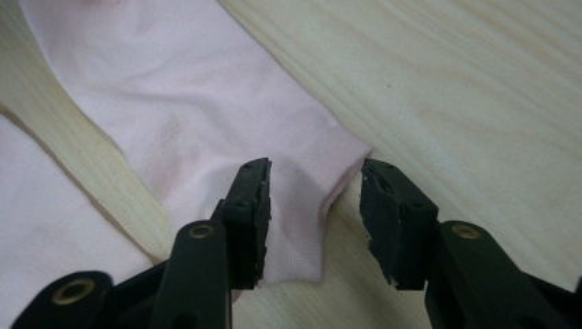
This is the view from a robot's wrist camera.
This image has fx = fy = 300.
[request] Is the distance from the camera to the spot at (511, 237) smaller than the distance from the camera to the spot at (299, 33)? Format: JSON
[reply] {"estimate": true}
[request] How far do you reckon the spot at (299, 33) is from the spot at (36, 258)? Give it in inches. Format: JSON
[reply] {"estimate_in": 6.3}
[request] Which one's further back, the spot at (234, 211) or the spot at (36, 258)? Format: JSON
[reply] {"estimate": "spot at (36, 258)"}
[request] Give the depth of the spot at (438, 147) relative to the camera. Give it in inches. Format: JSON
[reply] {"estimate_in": 4.8}
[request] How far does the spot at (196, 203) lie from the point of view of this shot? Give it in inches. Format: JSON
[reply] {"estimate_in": 5.2}
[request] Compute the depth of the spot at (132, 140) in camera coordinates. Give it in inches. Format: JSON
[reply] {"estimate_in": 5.5}
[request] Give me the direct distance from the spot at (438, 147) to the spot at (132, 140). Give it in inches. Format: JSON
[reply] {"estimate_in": 5.4}
